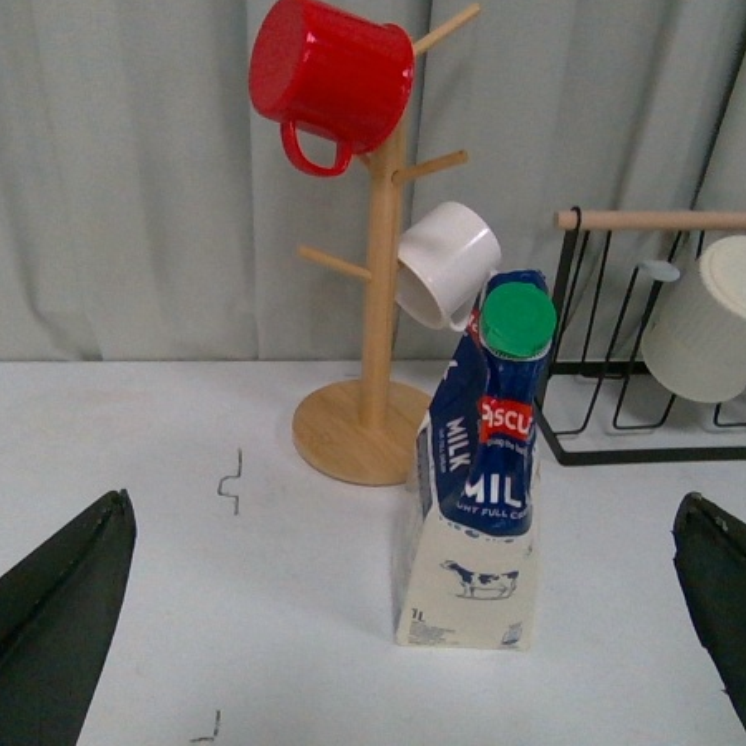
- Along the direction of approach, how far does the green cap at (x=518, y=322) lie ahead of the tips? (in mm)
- Roughly 160mm.
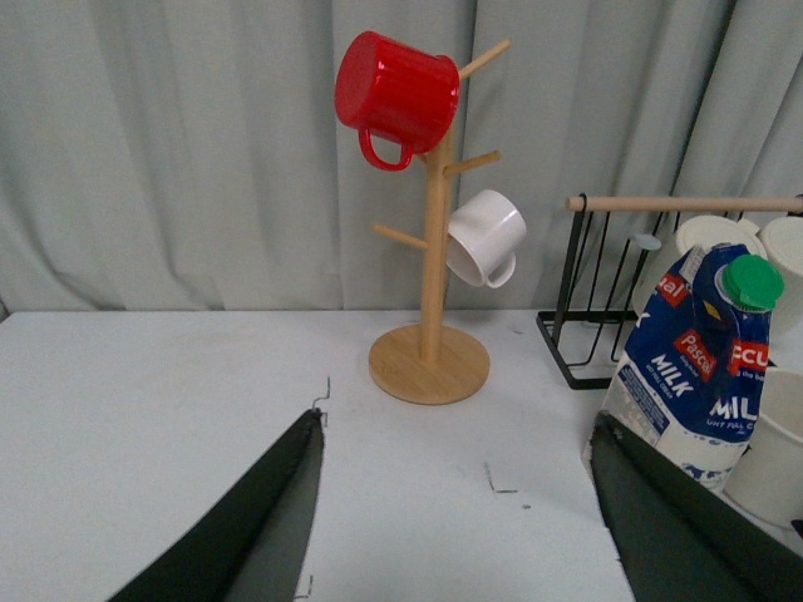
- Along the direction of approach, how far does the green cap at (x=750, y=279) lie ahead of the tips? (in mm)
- Roughly 166mm.
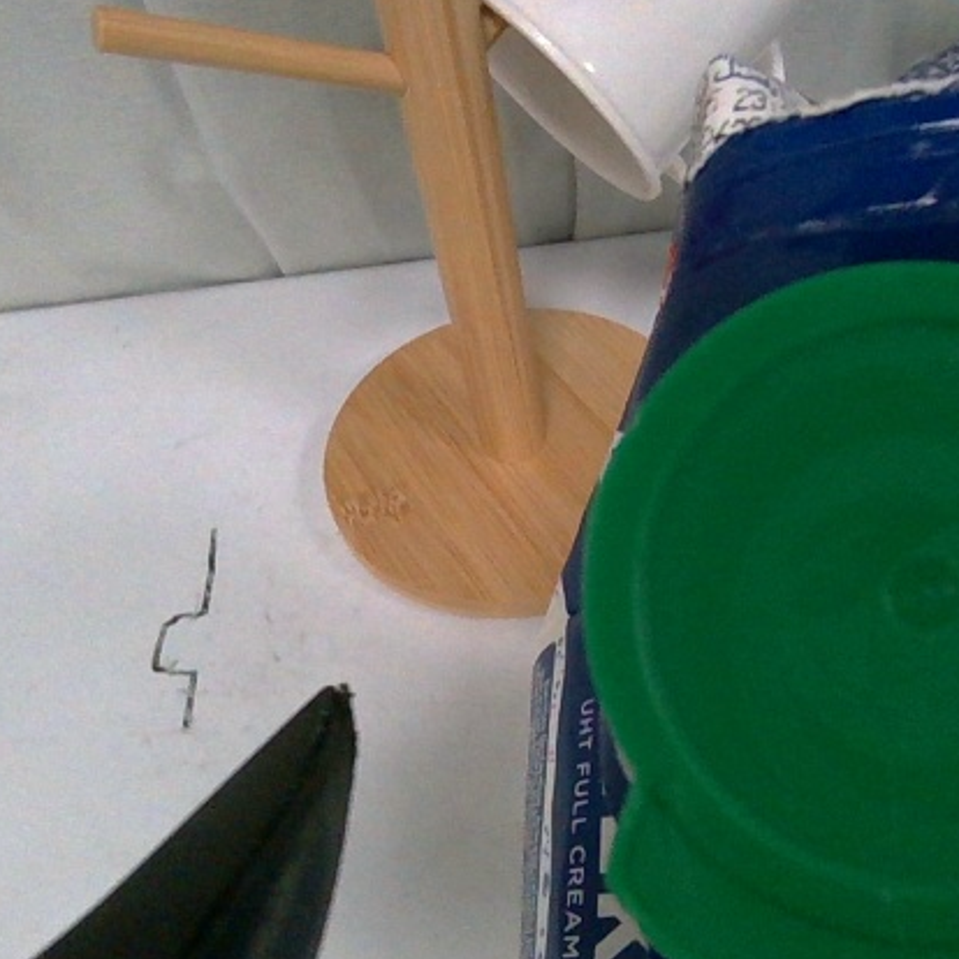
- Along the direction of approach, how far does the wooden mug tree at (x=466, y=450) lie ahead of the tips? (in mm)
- Roughly 191mm.
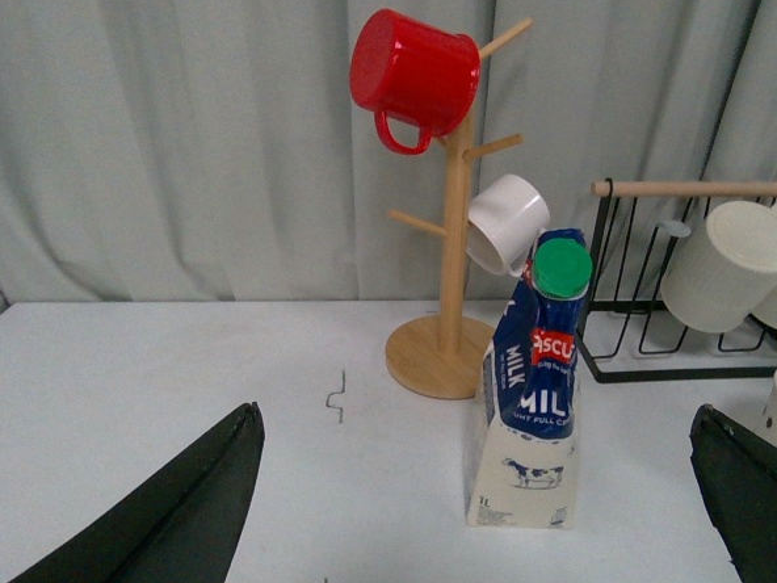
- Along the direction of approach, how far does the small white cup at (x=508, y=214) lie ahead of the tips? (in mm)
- Roughly 348mm.
